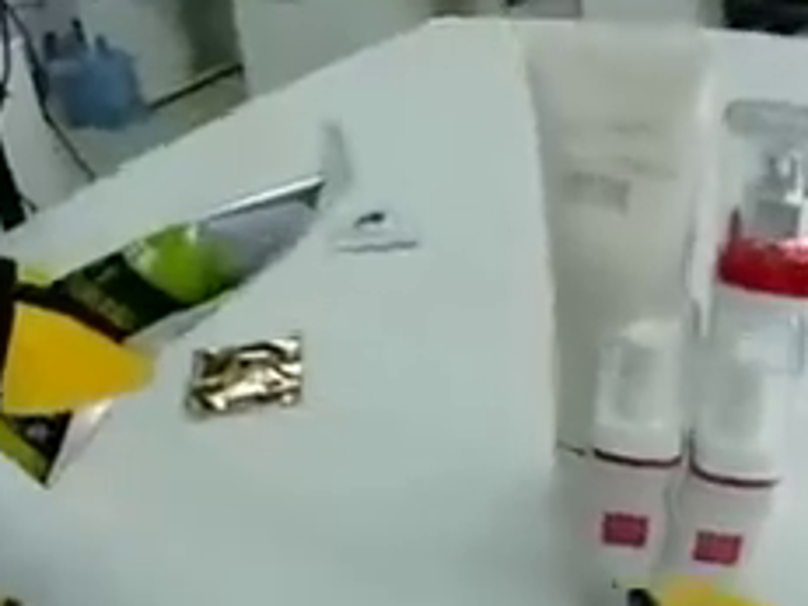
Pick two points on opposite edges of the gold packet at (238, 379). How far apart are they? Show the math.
Real size ~ 6.2 cm
Edges: (191, 386), (301, 370)
Size in the image = sqrt((301 - 191)**2 + (386 - 370)**2) = 111 px
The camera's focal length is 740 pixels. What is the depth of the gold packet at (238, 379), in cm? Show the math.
Depth = focal length * real size / size in the image = 740 * 6.2 / 111 = 41.3 cm
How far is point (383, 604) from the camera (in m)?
0.256
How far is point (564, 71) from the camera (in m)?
0.207
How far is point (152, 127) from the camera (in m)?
3.427
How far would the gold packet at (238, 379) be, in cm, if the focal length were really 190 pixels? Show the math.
Depth = focal length * real size / size in the image = 190 * 6.2 / 111 = 10.6 cm
